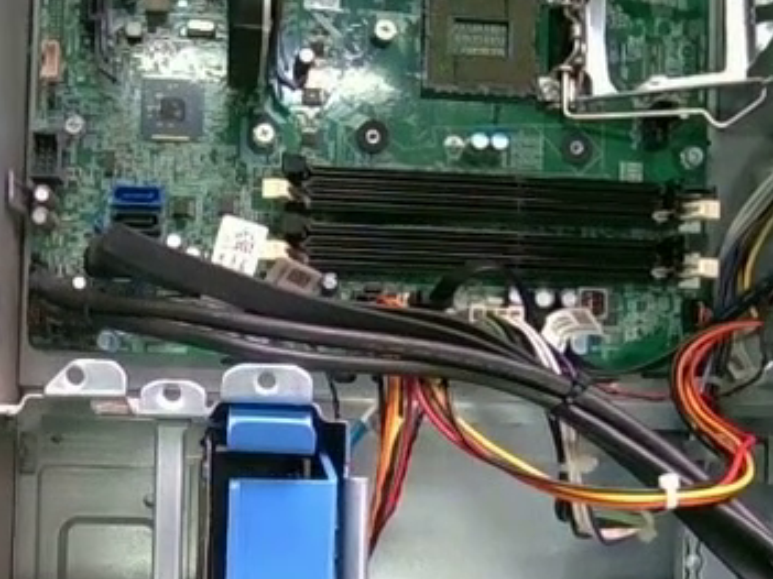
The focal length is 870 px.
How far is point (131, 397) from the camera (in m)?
0.168
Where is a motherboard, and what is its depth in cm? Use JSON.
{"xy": [294, 67], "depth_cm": 30.8}
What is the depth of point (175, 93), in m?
0.305
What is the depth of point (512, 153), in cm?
31.2
